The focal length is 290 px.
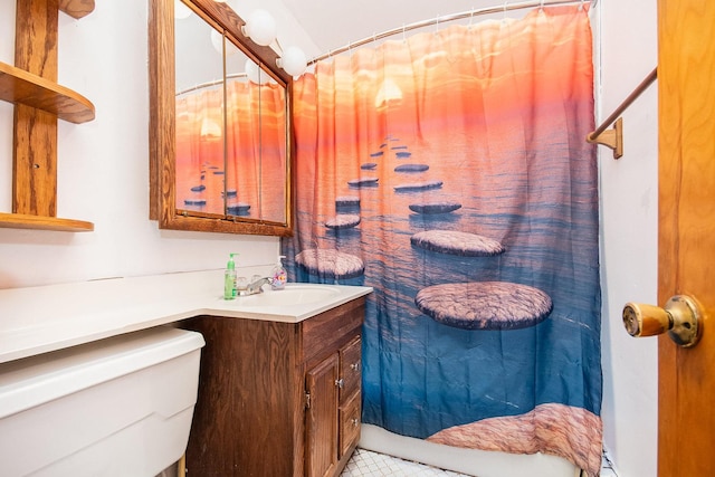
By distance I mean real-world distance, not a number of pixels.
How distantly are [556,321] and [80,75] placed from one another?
1.97m

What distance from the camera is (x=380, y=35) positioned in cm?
152

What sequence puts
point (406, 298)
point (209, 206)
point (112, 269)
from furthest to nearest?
point (406, 298)
point (209, 206)
point (112, 269)

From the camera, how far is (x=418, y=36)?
1467 mm

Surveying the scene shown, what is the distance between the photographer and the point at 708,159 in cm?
32

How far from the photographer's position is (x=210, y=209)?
1.25 meters

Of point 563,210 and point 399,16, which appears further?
point 399,16

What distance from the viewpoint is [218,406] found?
1.03 meters

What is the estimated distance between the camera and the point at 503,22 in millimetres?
1352

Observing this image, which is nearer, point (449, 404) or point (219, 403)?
point (219, 403)

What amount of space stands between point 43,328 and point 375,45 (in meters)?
1.83

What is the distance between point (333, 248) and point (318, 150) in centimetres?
56

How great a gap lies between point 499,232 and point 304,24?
1799 mm

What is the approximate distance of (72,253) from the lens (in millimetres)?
849

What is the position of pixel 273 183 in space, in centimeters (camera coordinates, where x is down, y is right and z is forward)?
(-31, -47, 162)

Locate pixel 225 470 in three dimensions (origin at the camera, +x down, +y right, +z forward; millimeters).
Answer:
(818, -466, 1023)

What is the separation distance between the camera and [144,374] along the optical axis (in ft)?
2.51

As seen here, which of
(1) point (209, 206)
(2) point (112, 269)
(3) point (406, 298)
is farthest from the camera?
(3) point (406, 298)

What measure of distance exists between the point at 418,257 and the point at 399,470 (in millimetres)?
1060

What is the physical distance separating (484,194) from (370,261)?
0.65 m

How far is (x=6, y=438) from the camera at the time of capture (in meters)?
0.54

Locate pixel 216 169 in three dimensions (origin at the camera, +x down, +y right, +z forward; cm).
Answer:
(-31, -63, 129)

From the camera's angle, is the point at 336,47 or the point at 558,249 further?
the point at 336,47
